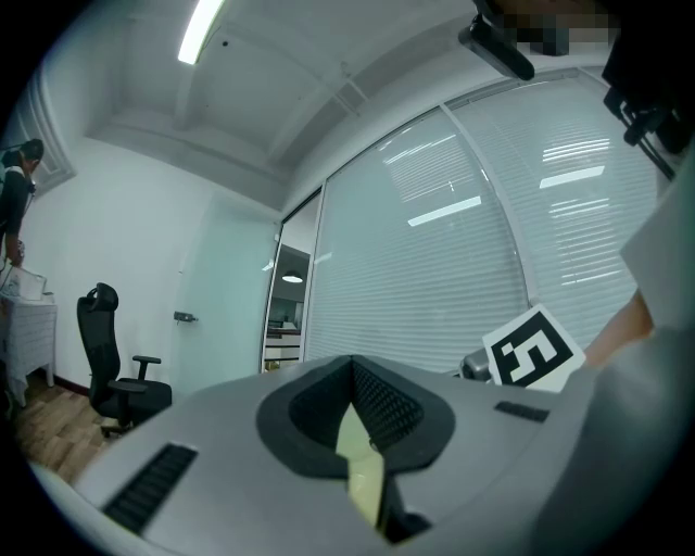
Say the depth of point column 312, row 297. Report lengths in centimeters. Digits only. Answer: 100.6
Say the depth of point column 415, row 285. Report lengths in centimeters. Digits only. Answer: 58.3
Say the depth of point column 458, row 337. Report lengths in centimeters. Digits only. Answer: 43.7
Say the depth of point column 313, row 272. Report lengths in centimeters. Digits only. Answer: 106.6
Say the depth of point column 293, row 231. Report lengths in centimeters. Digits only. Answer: 210.4
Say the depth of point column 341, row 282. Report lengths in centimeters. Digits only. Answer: 85.8
